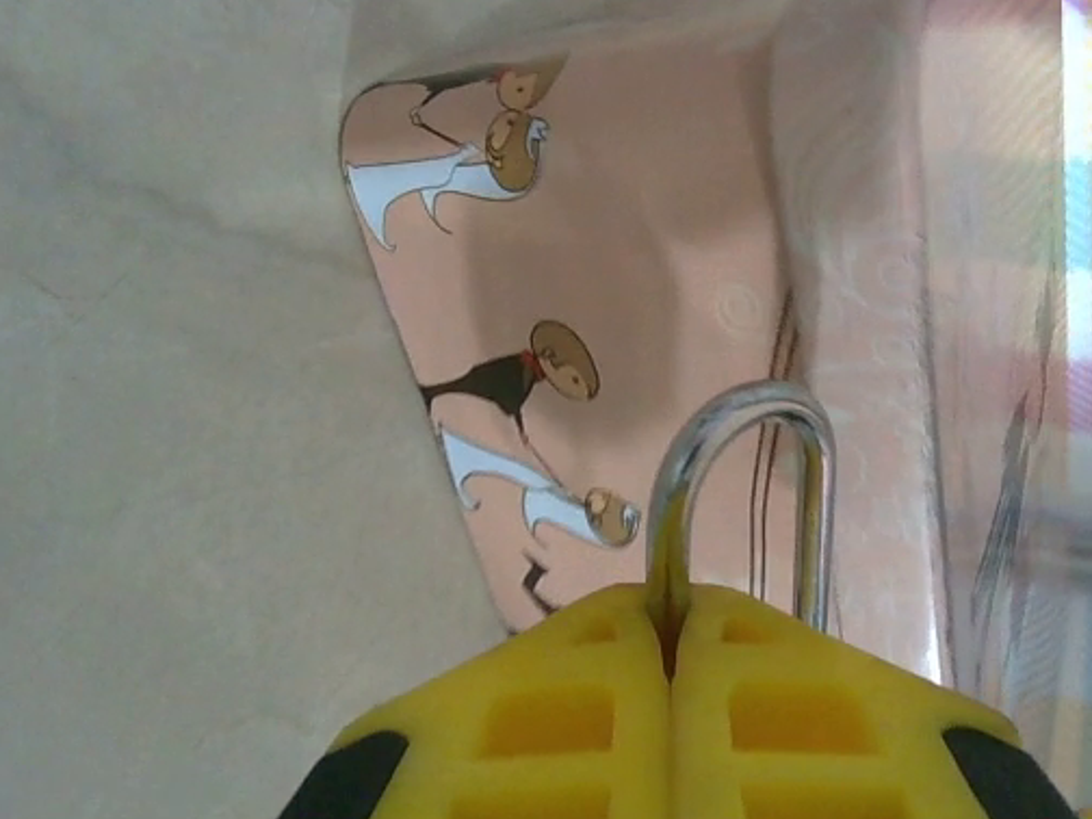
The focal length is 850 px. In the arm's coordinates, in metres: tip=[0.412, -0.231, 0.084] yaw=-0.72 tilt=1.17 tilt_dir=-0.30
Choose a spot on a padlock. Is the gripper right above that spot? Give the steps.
Padlock: at (744, 401)
Going straight down, the gripper lands at: (267, 557)
Offset right in the image: about -0.001 m
Offset up in the image: about 0.027 m
Image right, in the arm's axes = (cos(yaw), sin(yaw)) = (cos(-0.72), sin(-0.72)) = (0.752, -0.659)
Image up, in the arm's axes = (-sin(yaw), cos(yaw)) = (0.659, 0.752)
Move = offset right * image right + offset up * image up = -0.001 * (0.752, -0.659) + 0.027 * (0.659, 0.752) = (0.017, 0.021) m
Target = tip + move = (0.412, -0.231) + (0.017, 0.021) = (0.429, -0.210) m
Length of the move = sqrt(0.017^2 + 0.021^2) = 0.027 m
Lined up (within 0.02 m)? 0.027 >= 0.02, so no
